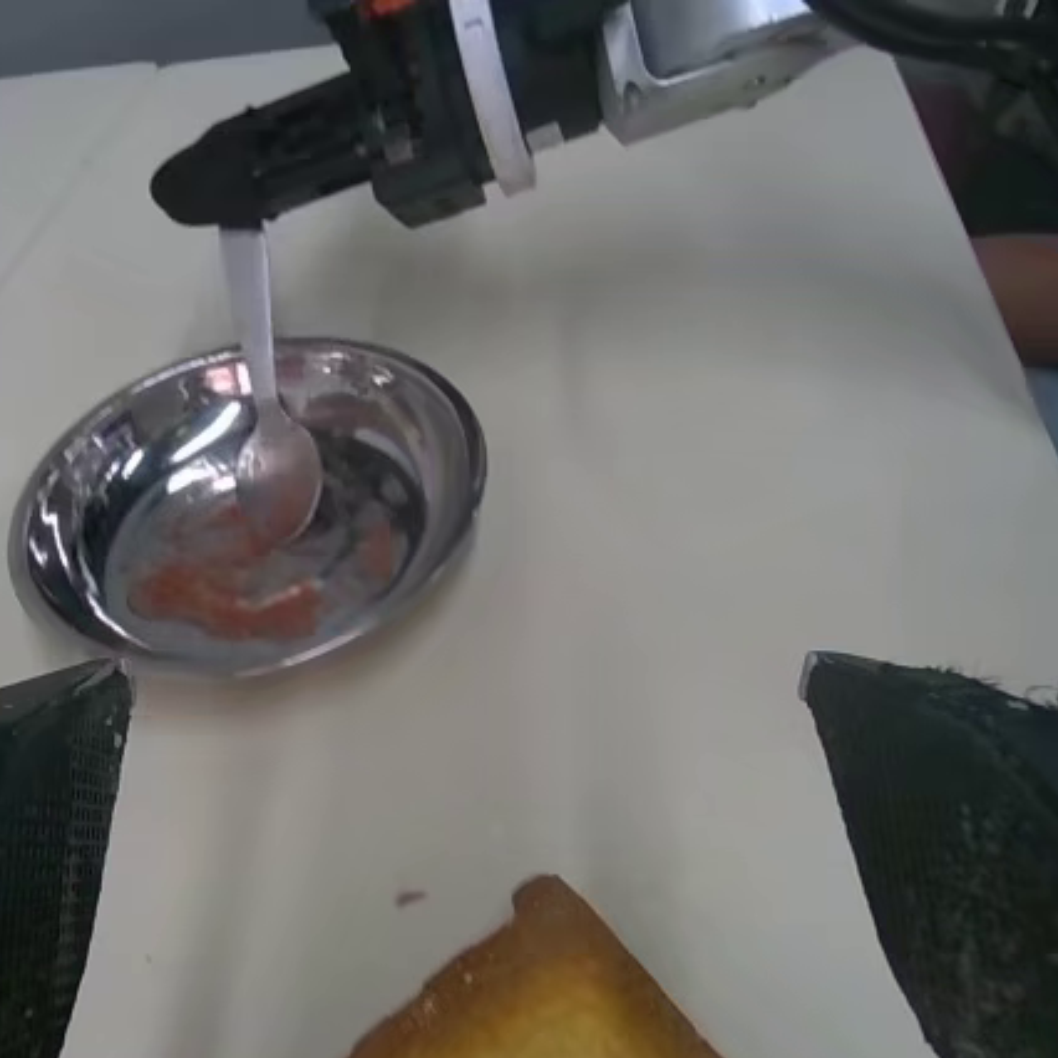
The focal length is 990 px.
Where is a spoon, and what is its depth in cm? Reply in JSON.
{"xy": [276, 465], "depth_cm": 31.5}
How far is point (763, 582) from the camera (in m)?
0.261
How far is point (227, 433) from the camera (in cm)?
32.5
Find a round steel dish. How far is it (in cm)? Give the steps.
Location: (132, 552)
Edge pixels: (13, 578), (484, 444)
Apparent span = √((484 − 13)² + (578 − 444)²) = 490 px
Real span ≈ 13.9 cm
Depth = focal length × real span / apparent span = 990 × 13.9 / 490 = 28.1 cm
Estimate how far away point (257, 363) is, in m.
0.320
